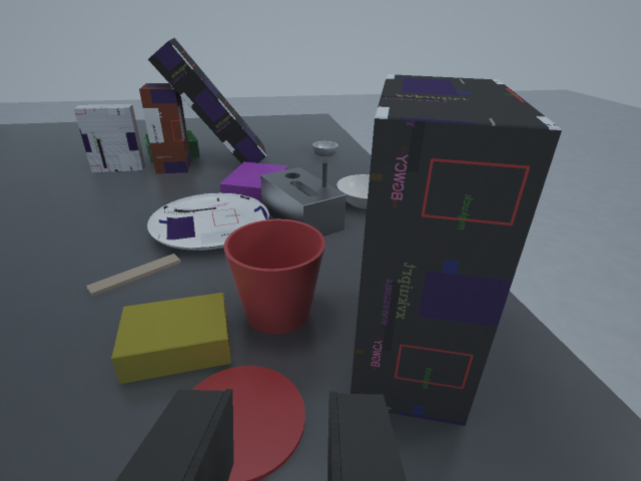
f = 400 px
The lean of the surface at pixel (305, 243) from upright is 10 degrees.
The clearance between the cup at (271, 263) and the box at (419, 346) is 37 mm.
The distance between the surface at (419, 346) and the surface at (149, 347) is 200 mm.
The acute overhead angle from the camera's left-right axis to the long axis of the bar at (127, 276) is 42 degrees.
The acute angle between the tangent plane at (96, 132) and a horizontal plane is 90 degrees.
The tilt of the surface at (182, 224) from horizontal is 0 degrees.
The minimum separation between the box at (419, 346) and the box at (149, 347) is 100 mm.
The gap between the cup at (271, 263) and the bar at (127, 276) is 111 mm.
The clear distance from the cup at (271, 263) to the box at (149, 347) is 13 mm.
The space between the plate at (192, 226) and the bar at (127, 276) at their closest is 7 mm.
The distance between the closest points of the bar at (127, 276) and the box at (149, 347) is 74 mm.
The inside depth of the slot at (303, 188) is 11 mm.
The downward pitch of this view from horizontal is 31 degrees.
